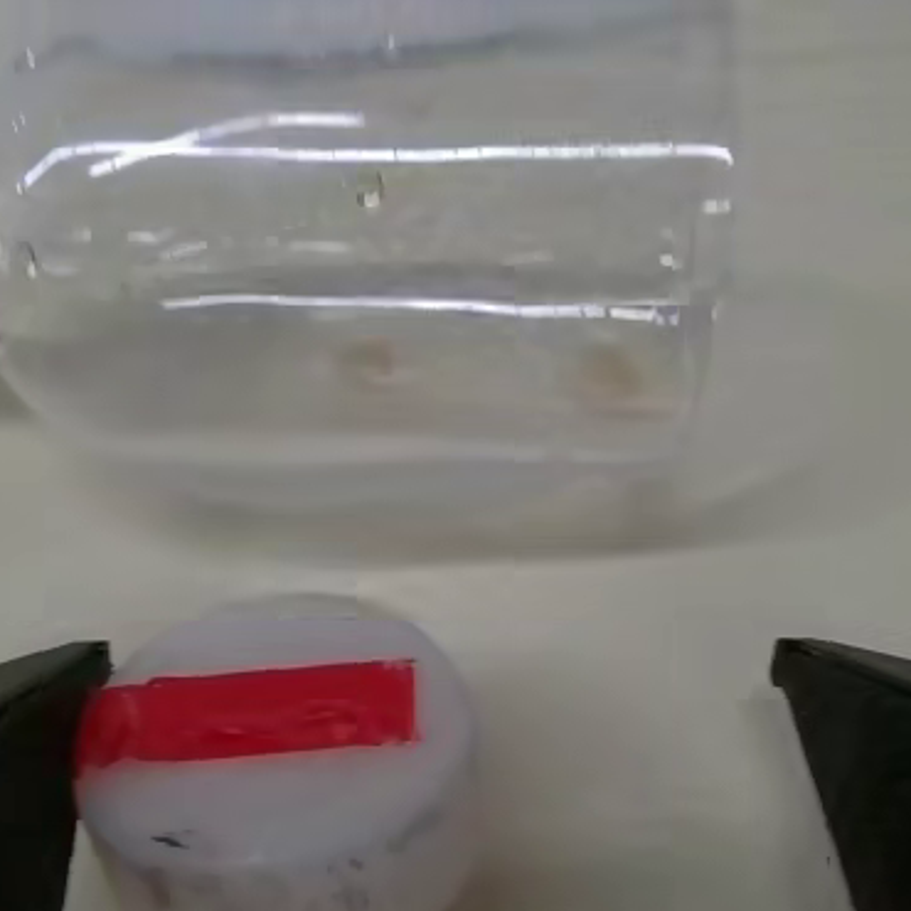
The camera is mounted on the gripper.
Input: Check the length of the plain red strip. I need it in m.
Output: 0.030
